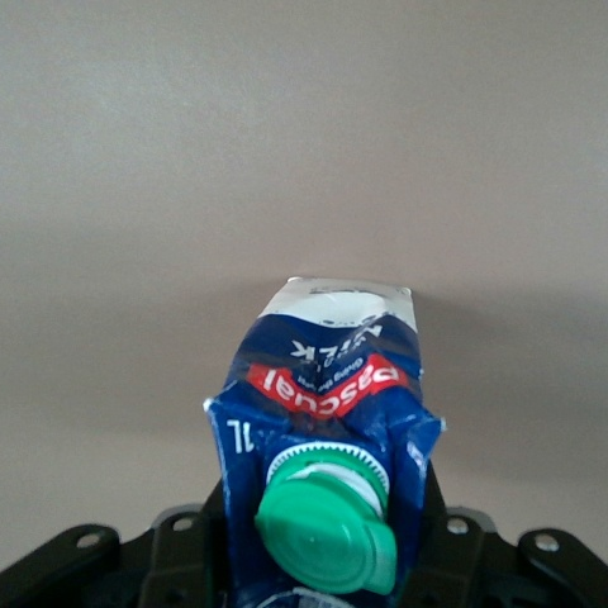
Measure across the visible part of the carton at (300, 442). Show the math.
Physical size ≈ 5.5 cm
Edges: (215, 442), (435, 442)
Apparent size = 435 − 215 = 220 px
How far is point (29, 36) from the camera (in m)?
0.275
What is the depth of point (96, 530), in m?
0.112
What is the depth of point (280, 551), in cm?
11.8
